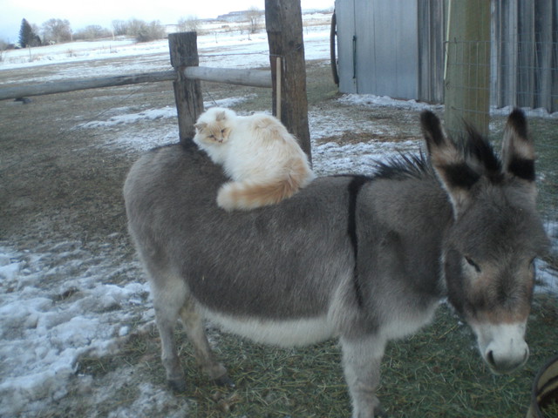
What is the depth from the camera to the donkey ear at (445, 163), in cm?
162.0
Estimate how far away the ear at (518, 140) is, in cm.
166.0
